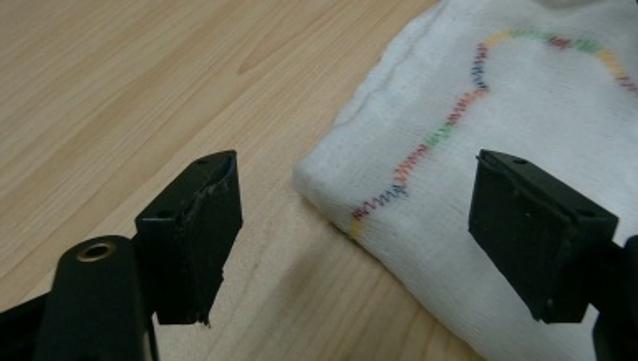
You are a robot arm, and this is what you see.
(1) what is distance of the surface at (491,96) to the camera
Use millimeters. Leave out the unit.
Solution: 137
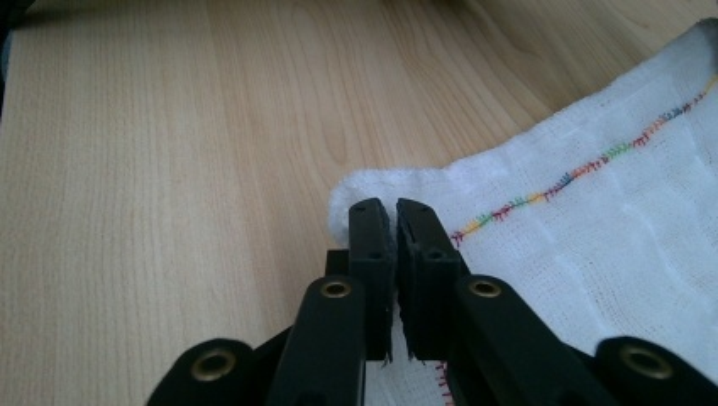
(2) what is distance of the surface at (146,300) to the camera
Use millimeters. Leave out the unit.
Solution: 124
